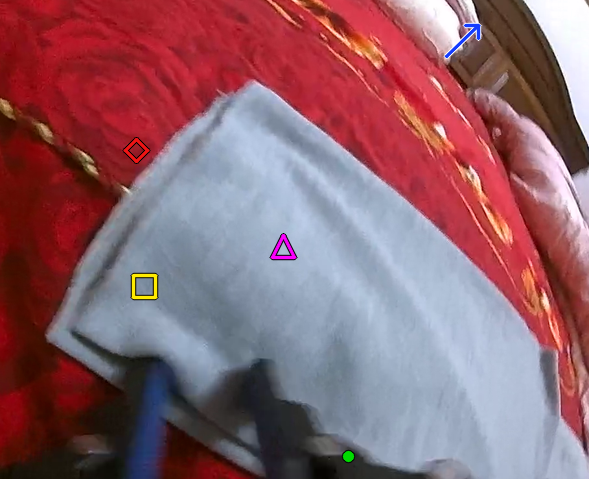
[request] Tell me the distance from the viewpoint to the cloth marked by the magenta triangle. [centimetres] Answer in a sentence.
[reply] The cloth marked by the magenta triangle is at a depth of 13.6 cm.
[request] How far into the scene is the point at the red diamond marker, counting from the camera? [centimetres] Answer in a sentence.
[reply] The z-distance from the camera to the point at the red diamond marker is 11.9 cm.
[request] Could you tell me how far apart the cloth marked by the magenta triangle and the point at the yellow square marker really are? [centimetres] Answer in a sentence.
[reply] Measured in 3D, the distance from the cloth marked by the magenta triangle to the point at the yellow square marker is 5.1 cm.
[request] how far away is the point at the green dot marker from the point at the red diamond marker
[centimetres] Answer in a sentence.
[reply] From the point at the red diamond marker to the point at the green dot marker it is 10.7 cm.
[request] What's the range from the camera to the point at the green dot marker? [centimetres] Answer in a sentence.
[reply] The depth at the point at the green dot marker is 7.3 cm.
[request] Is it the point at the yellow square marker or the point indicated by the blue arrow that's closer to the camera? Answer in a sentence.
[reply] Depth-wise, of the point at the yellow square marker and the point indicated by the blue arrow, the nearer is the point at the yellow square marker.
